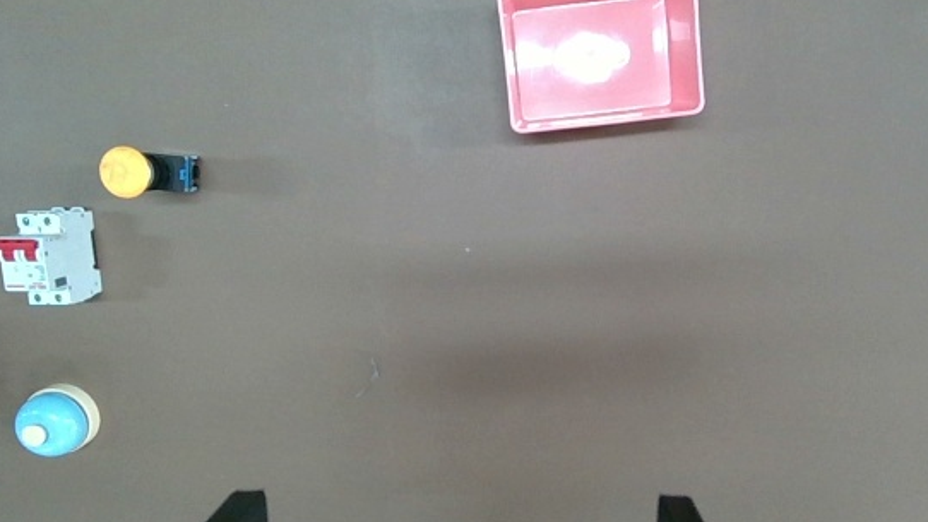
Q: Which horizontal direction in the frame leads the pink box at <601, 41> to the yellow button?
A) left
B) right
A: A) left
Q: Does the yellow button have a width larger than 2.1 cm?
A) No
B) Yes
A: B) Yes
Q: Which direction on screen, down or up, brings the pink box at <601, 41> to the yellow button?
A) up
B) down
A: B) down
